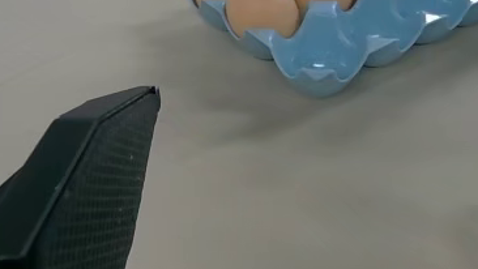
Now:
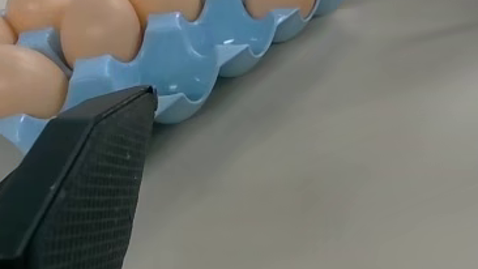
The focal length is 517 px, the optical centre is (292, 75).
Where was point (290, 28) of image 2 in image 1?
[476, 13]
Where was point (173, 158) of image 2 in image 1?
[368, 93]
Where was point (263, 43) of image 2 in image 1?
[454, 19]
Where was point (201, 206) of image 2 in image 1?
[393, 131]
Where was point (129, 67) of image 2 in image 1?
[346, 14]
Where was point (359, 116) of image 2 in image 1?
out of view
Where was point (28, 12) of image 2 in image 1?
out of view
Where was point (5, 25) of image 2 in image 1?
out of view
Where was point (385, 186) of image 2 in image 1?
out of view
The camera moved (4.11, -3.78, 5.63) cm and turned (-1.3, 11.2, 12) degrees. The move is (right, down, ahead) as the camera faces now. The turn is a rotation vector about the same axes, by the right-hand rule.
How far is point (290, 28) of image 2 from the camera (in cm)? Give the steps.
Match in image 1: (476, 13)
Lens distortion: small
Corrected for the turn = (476, 13) rotated by (1.3, -11.2, -12) degrees = (352, -21)
Disparity in x = 352 - 290 = 62 px
Pixels from centre = 352 - 292 = 60 px
Depth = (focal length · move right - pixels from centre · move ahead) / disparity = (517 · 4.11 - 60 · 5.63) / 62 = (2124.87 - 337.8) / 62 = 1787.07 / 62 = 28.8 cm
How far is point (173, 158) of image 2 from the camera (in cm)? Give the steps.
Match in image 1: (368, 93)
Lens distortion: small
Corrected for the turn = (368, 93) rotated by (1.3, -11.2, -12) degrees = (268, 76)
Disparity in x = 268 - 173 = 95 px
Pixels from centre = 268 - 292 = -24 px
Depth = (focal length · move right - pixels from centre · move ahead) / disparity = (517 · 4.11 - (-24) · 5.63) / 95 = (2124.87 - (-135.12)) / 95 = 2259.99 / 95 = 23.8 cm
